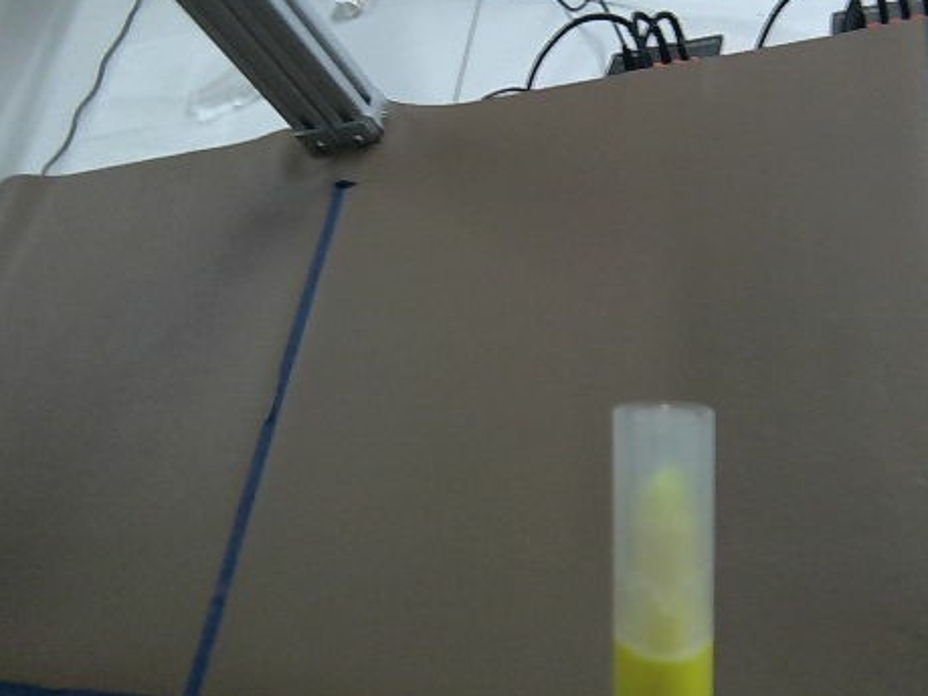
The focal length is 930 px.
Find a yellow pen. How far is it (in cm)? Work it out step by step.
Position in the image: (662, 438)
Edge pixels: (613, 577), (712, 577)
Size in pixels = 712 − 613 = 99 px
Actual size ≈ 1.5 cm
Distance from the camera = focal length × actual size / size in pixels = 930 × 1.5 / 99 = 14.1 cm
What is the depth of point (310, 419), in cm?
56.1
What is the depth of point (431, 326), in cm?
56.6
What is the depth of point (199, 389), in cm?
61.0
